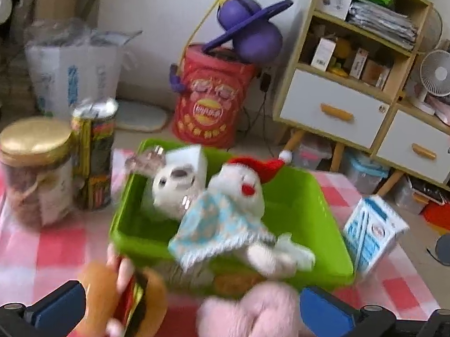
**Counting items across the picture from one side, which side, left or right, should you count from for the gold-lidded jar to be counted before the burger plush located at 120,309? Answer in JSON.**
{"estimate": "left"}

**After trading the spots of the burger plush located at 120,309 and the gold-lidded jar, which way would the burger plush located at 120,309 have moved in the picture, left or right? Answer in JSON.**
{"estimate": "left"}

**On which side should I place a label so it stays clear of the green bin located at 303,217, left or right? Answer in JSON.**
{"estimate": "left"}

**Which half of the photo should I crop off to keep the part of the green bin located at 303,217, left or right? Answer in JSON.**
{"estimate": "left"}

